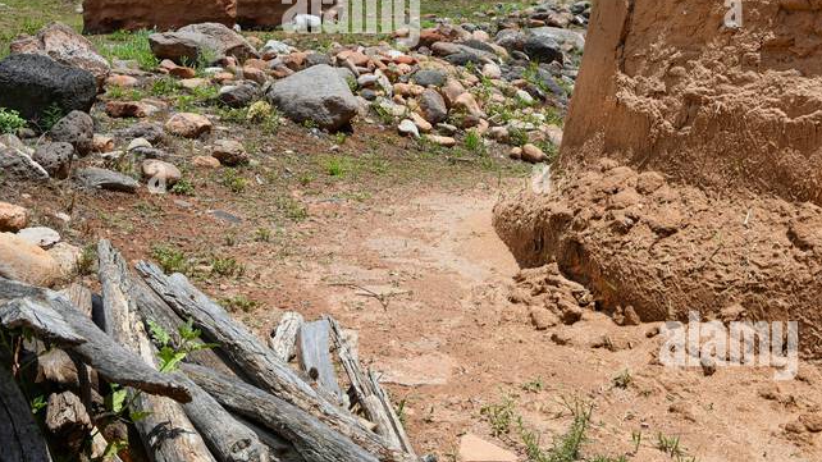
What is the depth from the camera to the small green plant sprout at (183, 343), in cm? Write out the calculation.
Edge pixels: (146, 323), (213, 357)
Real size across the view: about 27.0 cm
Size in pixels = sqrt((213 - 146)^2 + (357 - 323)^2) = 75 px
Focal length: about 1140 px
Depth = focal length * real size / size in pixels = 1140 * 27.0 / 75 = 410.4 cm
